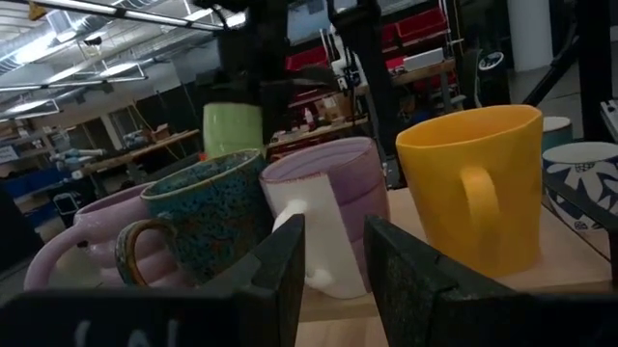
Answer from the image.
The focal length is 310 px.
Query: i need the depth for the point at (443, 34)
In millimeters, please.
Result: 3494 millimeters
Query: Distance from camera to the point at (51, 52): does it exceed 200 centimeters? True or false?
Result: true
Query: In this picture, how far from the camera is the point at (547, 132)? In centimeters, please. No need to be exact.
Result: 51 centimeters
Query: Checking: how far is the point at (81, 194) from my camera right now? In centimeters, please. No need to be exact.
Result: 355 centimeters
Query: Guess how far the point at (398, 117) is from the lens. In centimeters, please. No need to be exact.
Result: 68 centimeters
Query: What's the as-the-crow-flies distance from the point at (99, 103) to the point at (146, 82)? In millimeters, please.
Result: 781 millimeters
